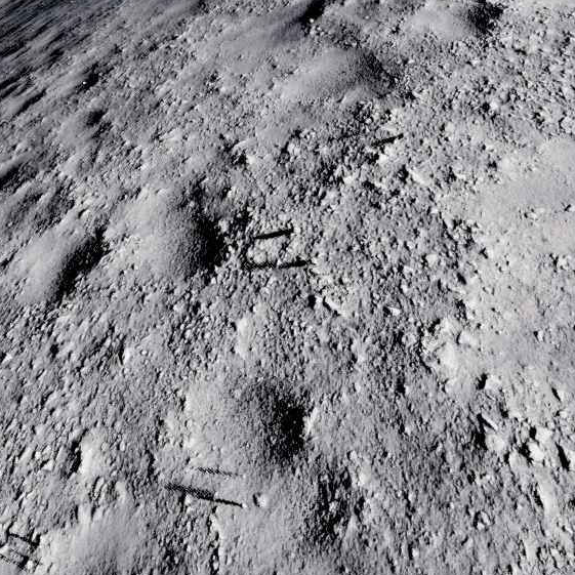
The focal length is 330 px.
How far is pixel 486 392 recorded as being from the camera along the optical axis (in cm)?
142

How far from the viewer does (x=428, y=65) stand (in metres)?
2.88

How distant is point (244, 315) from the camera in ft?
6.32

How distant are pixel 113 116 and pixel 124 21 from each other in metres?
3.96

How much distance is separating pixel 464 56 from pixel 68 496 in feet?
13.5

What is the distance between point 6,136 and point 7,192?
1597mm

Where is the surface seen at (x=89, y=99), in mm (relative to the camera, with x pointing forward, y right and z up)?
(4286, -2505, 2364)

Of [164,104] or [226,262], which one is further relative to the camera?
[164,104]

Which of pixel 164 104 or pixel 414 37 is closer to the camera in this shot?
pixel 414 37

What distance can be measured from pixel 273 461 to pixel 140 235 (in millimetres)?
1920

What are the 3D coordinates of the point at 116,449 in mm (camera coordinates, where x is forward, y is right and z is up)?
(1655, -881, -837)

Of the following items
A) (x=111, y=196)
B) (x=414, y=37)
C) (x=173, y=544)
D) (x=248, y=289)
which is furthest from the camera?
(x=414, y=37)

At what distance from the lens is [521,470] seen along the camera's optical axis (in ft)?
4.08

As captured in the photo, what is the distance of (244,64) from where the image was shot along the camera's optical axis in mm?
3702

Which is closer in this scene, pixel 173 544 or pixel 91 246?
pixel 173 544

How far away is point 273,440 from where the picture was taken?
4.95ft

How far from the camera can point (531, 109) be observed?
91.7 inches

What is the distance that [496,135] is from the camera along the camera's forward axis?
2255 mm

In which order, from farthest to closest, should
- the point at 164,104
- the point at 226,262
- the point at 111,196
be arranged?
the point at 164,104 → the point at 111,196 → the point at 226,262

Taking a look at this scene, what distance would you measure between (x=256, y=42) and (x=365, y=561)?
4.79 m

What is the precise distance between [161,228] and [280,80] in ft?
6.51

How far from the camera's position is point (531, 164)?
6.77 feet

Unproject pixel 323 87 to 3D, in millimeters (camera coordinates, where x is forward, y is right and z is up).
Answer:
(3076, 328, 1812)
